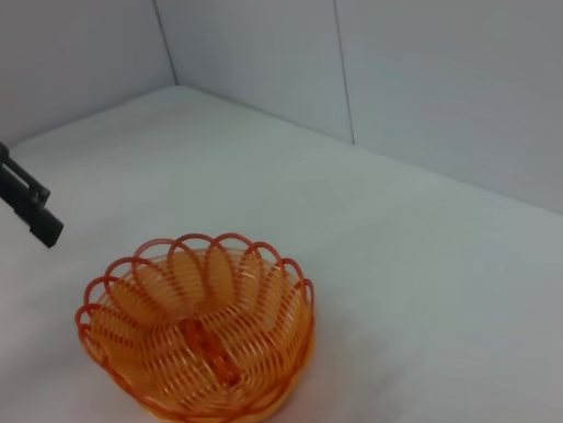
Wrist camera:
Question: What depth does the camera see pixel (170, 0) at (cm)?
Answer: 86.2 centimetres or so.

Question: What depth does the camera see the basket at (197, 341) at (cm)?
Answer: 42.8 centimetres or so.

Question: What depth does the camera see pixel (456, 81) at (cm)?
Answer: 52.6 centimetres or so.

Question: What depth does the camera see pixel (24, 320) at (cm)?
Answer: 51.4 centimetres or so.

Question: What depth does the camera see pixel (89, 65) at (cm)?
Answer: 88.3 centimetres or so.

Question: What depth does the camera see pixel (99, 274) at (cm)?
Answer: 55.0 centimetres or so.

